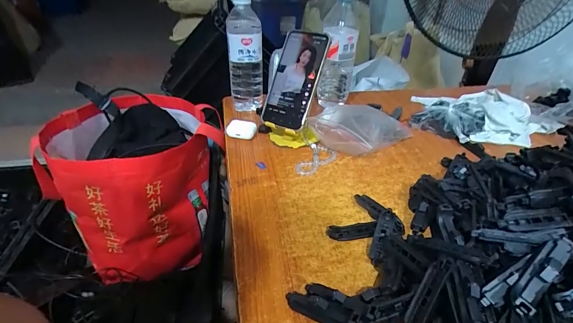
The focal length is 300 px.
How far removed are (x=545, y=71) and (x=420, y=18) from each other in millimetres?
383

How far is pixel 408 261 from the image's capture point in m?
0.31

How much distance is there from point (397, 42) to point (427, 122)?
3.300ft

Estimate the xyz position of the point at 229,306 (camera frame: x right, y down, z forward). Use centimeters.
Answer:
(-16.9, 43.6, 91.1)

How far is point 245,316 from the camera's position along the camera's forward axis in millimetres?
283

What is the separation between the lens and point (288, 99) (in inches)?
20.11

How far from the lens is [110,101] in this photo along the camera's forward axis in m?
0.66

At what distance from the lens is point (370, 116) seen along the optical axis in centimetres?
55.3

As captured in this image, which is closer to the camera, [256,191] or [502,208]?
[502,208]

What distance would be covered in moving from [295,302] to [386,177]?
262 millimetres

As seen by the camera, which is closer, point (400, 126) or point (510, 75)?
point (400, 126)

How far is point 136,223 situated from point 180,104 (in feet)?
0.96

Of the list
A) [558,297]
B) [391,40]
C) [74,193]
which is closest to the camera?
[558,297]

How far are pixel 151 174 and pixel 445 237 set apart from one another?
46.0 cm

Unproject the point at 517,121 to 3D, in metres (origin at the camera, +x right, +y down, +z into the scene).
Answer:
(0.464, -0.080, 0.595)

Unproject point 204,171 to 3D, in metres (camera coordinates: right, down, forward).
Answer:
(-0.181, 0.023, 0.681)

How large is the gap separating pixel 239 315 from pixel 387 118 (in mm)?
424

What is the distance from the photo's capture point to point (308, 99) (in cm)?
50.6

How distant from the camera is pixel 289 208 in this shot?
0.40m

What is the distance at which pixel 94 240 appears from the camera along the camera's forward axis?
1.959 ft

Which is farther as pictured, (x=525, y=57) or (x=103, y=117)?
(x=525, y=57)

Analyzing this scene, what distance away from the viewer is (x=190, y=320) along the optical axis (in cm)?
53.8

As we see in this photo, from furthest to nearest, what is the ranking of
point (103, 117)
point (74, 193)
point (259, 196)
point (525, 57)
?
1. point (525, 57)
2. point (103, 117)
3. point (74, 193)
4. point (259, 196)
